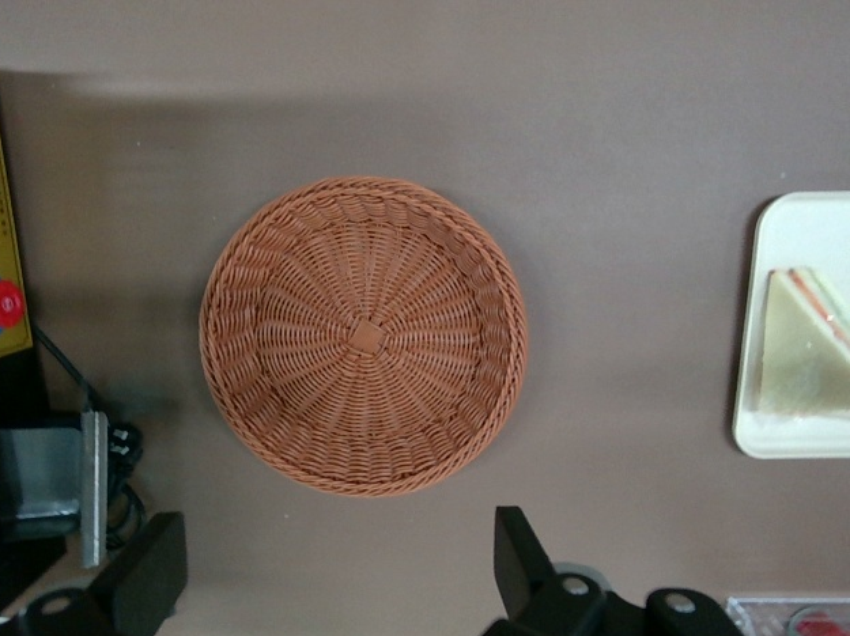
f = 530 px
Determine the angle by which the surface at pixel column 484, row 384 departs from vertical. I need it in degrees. ~36°.
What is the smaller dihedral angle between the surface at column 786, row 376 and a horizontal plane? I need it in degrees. ~2°.
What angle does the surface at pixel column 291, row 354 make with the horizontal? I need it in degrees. ~3°.
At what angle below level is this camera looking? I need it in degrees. ~80°.
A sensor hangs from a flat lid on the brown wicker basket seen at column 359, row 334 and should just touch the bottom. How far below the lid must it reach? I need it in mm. ~47 mm.
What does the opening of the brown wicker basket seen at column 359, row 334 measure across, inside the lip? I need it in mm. ~274 mm.
